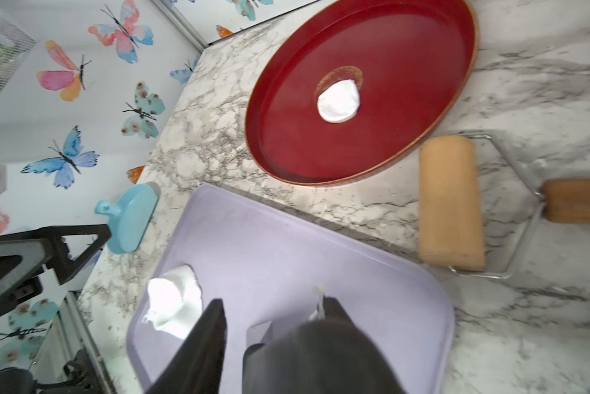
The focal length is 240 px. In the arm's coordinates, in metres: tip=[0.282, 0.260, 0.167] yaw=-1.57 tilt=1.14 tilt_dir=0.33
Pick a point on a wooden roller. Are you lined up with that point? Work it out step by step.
Wooden roller: at (450, 203)
Spot straight below the gripper: (372, 331)
Offset right in the picture ≈ 0.082 m
Offset up in the picture ≈ 0.074 m
Picture right, in the arm's axes = (cos(yaw), sin(yaw)) = (cos(-1.57), sin(-1.57)) = (0.001, -1.000)
Picture up, in the arm's axes = (-sin(yaw), cos(yaw)) = (1.000, 0.001)
Move = offset right * picture right + offset up * picture up = 0.082 * (0.001, -1.000) + 0.074 * (1.000, 0.001) = (0.074, -0.082) m
New position = tip + move = (0.282, 0.260) + (0.074, -0.082) = (0.356, 0.178) m
Length of the move = sqrt(0.074^2 + (-0.082)^2) = 0.110 m
Lined up (within 0.02 m)? 0.110 >= 0.02, so no
